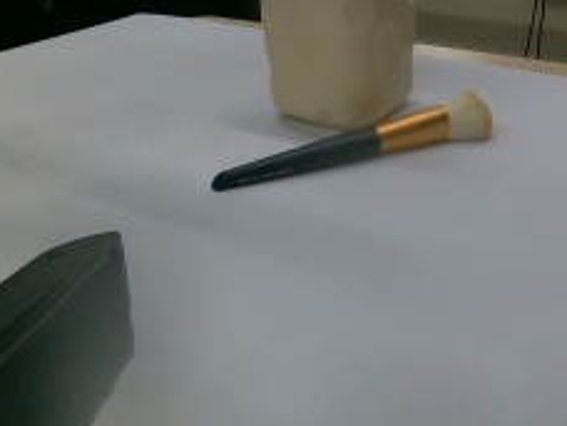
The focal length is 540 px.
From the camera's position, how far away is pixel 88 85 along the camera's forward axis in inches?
18.82

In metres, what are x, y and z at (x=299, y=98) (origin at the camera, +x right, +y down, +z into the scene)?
(0.012, -0.075, 0.355)

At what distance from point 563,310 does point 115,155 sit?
0.897 feet

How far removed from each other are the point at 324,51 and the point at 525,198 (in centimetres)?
14.5

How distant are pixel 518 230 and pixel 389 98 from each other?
0.14 m

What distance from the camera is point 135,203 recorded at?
0.983 feet

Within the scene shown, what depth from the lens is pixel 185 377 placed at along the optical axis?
0.19 m

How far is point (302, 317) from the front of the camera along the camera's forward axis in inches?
8.26

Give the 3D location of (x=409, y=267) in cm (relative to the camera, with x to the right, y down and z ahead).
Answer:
(5.4, 2.4, 22.8)

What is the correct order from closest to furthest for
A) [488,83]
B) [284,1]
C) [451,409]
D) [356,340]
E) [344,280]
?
[451,409] < [356,340] < [344,280] < [284,1] < [488,83]

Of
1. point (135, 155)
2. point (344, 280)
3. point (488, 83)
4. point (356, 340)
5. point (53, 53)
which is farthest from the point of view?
point (53, 53)

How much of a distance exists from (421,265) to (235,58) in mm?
343

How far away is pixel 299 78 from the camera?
345 millimetres

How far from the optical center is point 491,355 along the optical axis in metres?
0.18

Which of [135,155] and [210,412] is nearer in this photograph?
[210,412]

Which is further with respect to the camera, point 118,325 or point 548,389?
point 548,389

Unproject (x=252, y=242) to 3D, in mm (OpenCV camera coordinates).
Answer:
(-14, 14, 257)

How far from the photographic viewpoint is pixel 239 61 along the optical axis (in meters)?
0.51

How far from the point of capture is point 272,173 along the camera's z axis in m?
0.30

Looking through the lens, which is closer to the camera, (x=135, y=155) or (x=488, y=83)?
(x=135, y=155)

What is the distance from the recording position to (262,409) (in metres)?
0.18

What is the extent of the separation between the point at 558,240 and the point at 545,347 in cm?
6.9

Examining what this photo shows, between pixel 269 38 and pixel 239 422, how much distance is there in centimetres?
24.6
